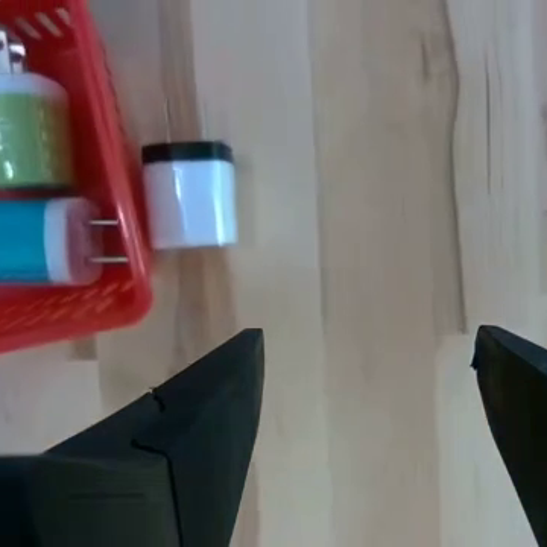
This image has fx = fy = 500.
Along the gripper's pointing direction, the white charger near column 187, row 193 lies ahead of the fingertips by 2.6 in.
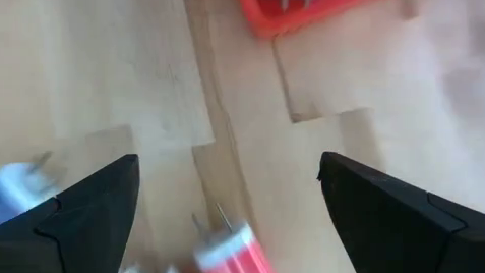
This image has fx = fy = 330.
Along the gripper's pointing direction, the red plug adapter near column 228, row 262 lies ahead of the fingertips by 0.8 in.
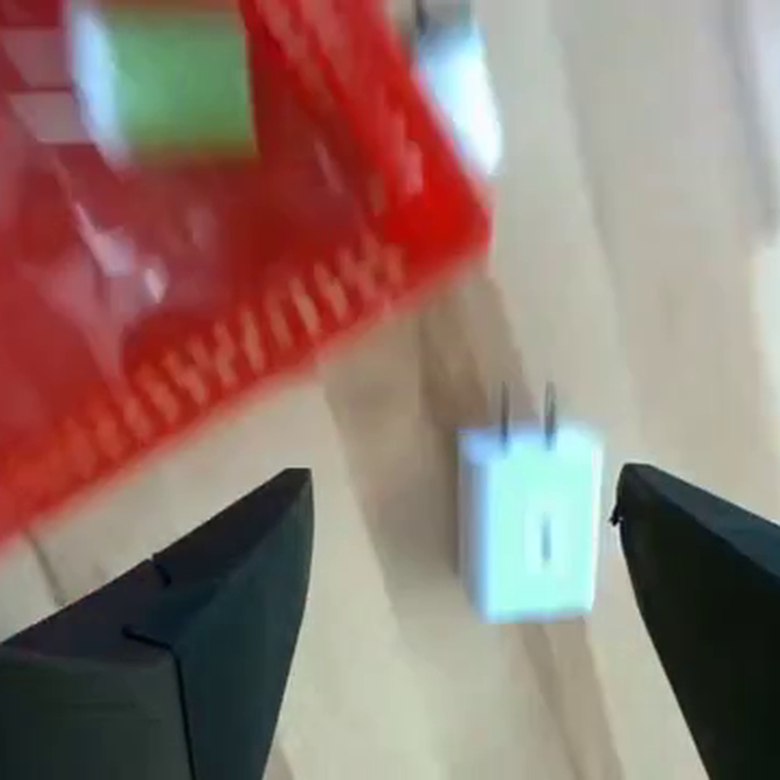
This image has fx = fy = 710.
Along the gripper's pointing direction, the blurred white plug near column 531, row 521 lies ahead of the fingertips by 3.1 in.
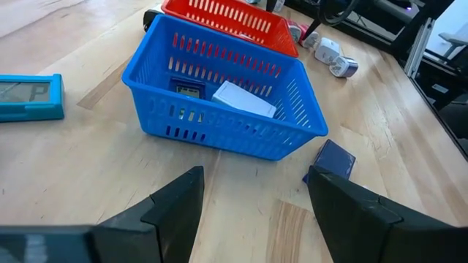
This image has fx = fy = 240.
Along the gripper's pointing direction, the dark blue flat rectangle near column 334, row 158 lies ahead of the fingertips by 4.3 in.
